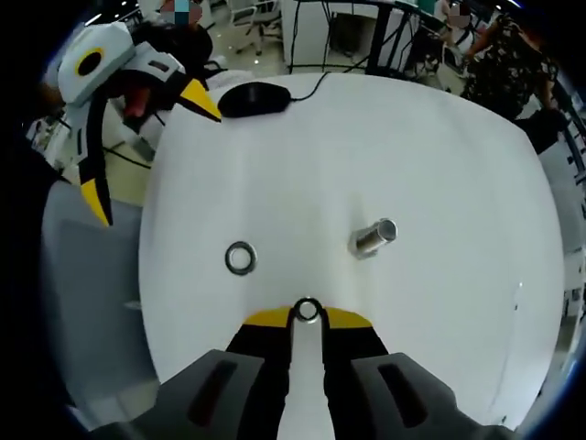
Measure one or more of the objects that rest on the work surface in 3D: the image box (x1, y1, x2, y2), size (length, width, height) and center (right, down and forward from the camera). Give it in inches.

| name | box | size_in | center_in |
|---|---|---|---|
| silver metal bolt | [349, 218, 397, 259] | [1.1, 0.8, 2.6] | [2.6, 0.7, 6.3] |

